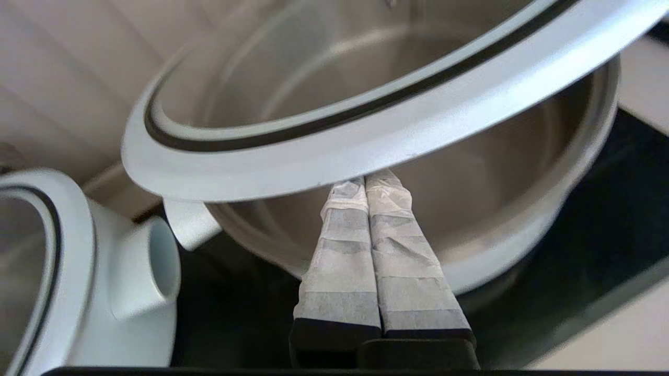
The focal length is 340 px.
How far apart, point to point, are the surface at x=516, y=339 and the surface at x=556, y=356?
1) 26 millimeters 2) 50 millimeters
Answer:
1)
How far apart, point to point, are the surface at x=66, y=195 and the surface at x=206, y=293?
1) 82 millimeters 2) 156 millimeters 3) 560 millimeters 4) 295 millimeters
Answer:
2)
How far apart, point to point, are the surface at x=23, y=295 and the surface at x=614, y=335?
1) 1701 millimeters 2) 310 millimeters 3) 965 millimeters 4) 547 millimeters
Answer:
4)
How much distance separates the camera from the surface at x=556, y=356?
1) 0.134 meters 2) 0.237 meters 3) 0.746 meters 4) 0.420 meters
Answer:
2)
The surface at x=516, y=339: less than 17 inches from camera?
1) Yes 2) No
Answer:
1)
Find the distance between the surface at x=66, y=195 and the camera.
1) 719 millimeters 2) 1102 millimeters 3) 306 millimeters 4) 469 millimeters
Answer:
3)
